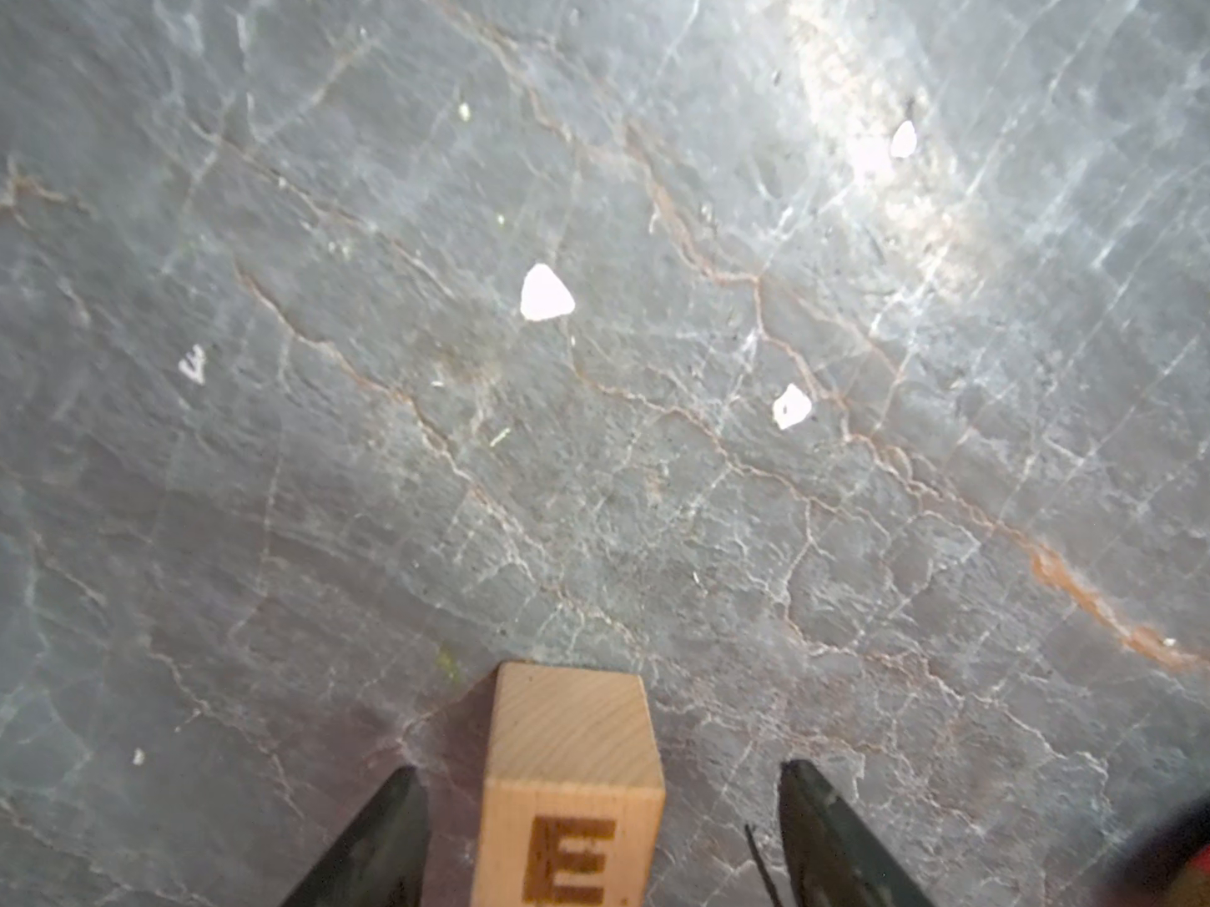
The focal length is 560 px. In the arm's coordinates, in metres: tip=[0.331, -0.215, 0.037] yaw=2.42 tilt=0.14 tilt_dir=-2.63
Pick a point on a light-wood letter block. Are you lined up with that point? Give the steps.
Light-wood letter block: pixel (573, 784)
Where the gripper would land: (604, 791)
Error right in the image ~ -0.005 m
Error up in the image ~ 0.003 m
Image right, in the arm's axes = (cos(yaw), sin(yaw)) = (cos(2.42), sin(2.42)) = (-0.751, 0.661)
Image up, in the arm's axes = (-sin(yaw), cos(yaw)) = (-0.661, -0.751)
Move = error right * image right + error up * image up = -0.005 * (-0.751, 0.661) + 0.003 * (-0.661, -0.751) = (0.002, -0.006) m
Goal = tip + move = (0.331, -0.215) + (0.002, -0.006) = (0.333, -0.221) m
Distance to move = sqrt(0.002**2 + (-0.006)**2) = 0.006 m
Lined up (within 0.02 m)? 0.006 < 0.02, so yes
